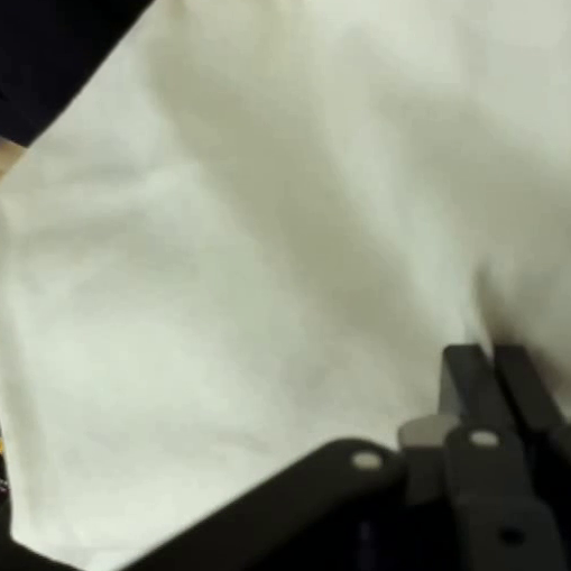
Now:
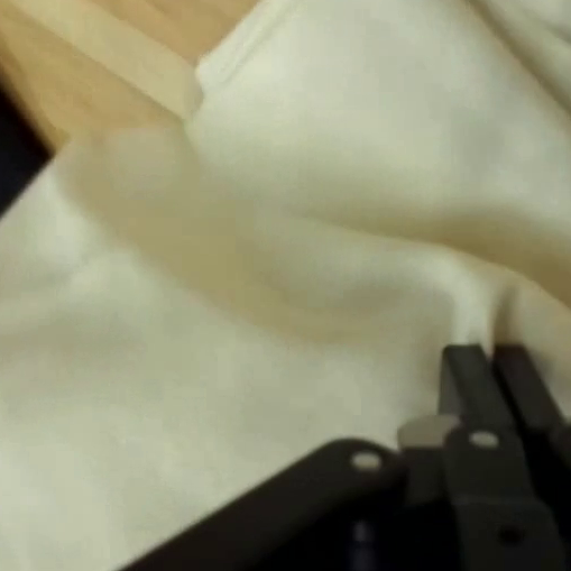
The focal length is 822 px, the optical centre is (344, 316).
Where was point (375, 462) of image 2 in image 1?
on the gripper
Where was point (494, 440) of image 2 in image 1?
on the gripper
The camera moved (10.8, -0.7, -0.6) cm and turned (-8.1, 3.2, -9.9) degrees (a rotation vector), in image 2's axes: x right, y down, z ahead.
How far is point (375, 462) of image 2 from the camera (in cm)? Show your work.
In image 1: it moves with the camera, so can't triangulate
Estimated depth ≈ 11.8 cm
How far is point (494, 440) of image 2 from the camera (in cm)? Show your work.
In image 1: it moves with the camera, so can't triangulate
Estimated depth ≈ 12.6 cm
